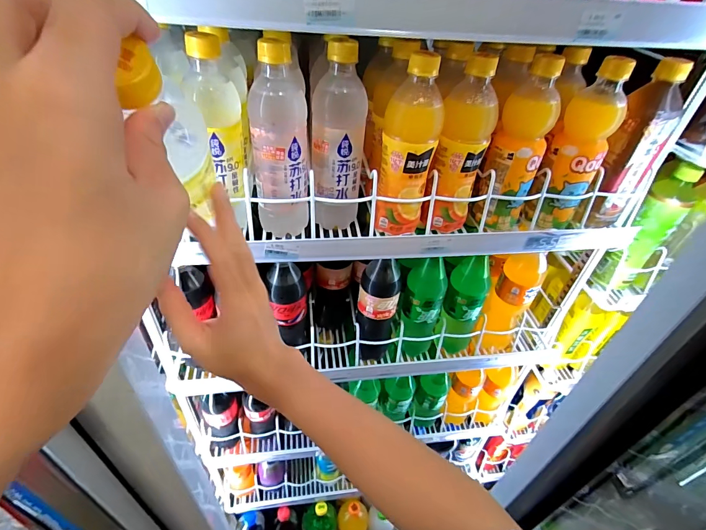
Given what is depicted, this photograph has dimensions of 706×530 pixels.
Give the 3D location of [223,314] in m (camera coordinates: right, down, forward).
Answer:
(-0.099, 0.038, 0.278)

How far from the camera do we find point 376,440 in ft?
1.031

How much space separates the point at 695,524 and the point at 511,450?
1.307 ft

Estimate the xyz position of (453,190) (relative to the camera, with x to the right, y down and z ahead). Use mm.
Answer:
(123, -91, 445)

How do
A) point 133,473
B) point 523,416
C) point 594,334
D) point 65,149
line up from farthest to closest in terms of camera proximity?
point 523,416 > point 594,334 > point 133,473 > point 65,149

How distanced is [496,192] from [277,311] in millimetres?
337

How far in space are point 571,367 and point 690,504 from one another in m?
0.403

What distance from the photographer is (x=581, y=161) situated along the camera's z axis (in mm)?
434

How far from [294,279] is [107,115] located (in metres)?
0.400

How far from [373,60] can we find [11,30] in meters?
0.429

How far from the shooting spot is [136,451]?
422 millimetres

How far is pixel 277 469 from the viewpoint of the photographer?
0.884 metres

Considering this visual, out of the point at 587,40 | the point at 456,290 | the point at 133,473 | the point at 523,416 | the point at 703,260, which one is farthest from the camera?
the point at 523,416

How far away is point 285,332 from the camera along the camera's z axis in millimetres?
562

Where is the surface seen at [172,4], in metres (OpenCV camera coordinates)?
(-0.137, -0.197, 0.275)

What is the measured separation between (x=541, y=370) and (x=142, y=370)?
77.9cm

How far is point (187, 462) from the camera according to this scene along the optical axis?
494 millimetres

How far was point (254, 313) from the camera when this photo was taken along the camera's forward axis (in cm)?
28.8

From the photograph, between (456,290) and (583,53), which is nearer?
(583,53)

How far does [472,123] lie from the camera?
1.310ft

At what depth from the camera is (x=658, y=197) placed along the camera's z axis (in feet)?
1.771

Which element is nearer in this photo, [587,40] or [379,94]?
[587,40]
